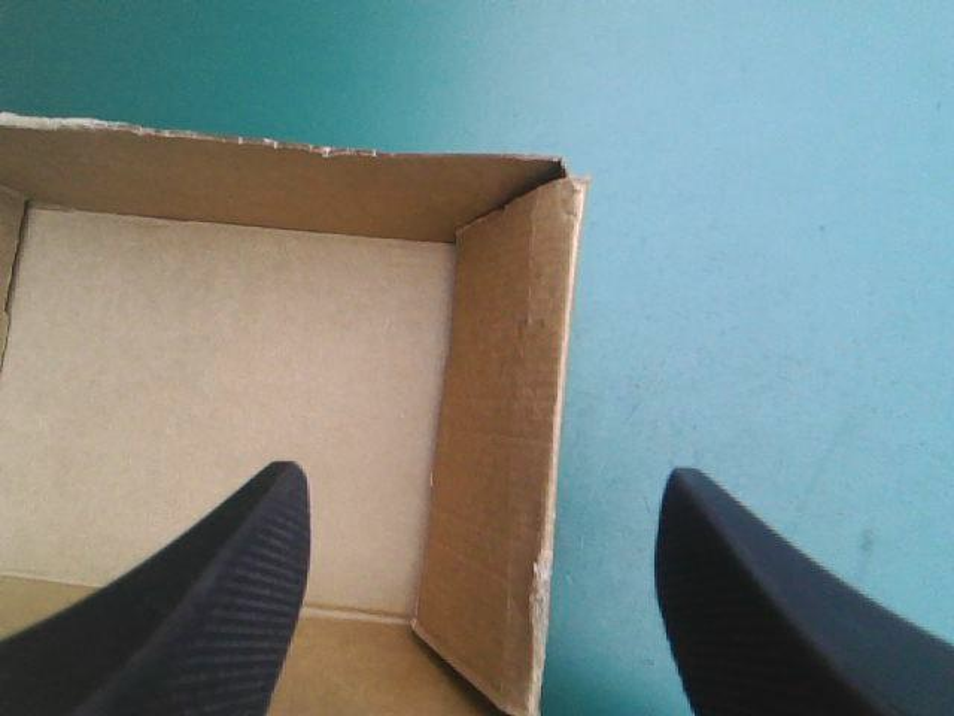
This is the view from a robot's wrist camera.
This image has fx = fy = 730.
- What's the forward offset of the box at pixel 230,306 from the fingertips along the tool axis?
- 199 mm.
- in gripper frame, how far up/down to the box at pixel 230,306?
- Down: 33 mm.
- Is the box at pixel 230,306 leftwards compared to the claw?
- Yes.
